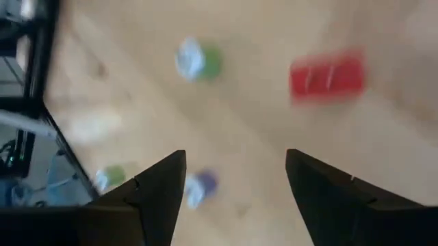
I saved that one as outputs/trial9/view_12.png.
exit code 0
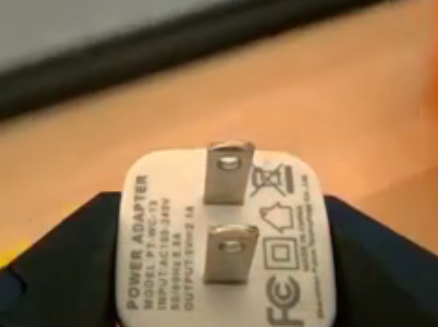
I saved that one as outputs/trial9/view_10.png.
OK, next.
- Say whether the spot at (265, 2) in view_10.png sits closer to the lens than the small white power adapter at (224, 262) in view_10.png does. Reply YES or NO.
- NO
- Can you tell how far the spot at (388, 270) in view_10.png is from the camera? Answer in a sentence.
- Along the camera's viewing axis, the spot at (388, 270) in view_10.png is 0.079 meters out.
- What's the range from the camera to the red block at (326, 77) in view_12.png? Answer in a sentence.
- The distance from the camera to the red block at (326, 77) in view_12.png is 0.147 meters.
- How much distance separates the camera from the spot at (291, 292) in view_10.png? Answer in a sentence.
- The distance between the lens and the spot at (291, 292) in view_10.png is 0.090 meters.
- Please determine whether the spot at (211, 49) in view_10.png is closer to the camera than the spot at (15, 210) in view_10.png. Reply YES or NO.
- NO
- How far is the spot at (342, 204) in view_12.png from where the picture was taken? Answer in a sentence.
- From the lens, the spot at (342, 204) in view_12.png is about 0.065 meters away.
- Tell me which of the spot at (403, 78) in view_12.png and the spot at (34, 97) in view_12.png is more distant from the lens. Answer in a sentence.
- Out of the spot at (403, 78) in view_12.png and the spot at (34, 97) in view_12.png, the one further from the camera is the spot at (34, 97) in view_12.png.
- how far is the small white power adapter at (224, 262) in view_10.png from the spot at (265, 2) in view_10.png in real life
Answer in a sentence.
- The estimated distance from the small white power adapter at (224, 262) in view_10.png to the spot at (265, 2) in view_10.png is 0.254 meters.
